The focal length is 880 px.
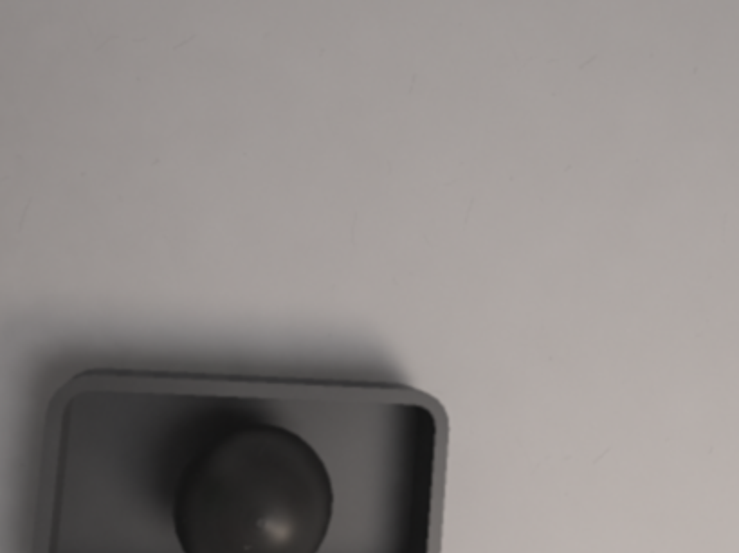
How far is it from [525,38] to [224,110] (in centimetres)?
15.9

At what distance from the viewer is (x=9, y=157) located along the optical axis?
397 millimetres

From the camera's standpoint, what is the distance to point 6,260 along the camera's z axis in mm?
396

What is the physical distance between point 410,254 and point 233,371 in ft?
0.333

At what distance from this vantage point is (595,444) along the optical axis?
0.452m

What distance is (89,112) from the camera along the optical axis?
404 mm

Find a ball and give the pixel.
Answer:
(253,503)

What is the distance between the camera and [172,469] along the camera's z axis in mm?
406

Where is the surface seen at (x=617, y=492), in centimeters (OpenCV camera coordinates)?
(12.9, 11.2, 45.4)

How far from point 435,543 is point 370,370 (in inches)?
3.36

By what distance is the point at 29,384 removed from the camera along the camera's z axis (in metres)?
0.397

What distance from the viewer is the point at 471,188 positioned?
1.448 feet

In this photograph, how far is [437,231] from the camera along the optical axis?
1.434 feet

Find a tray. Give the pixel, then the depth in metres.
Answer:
(139, 458), 0.403 metres

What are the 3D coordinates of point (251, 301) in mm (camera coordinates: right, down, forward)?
(-55, 12, 417)
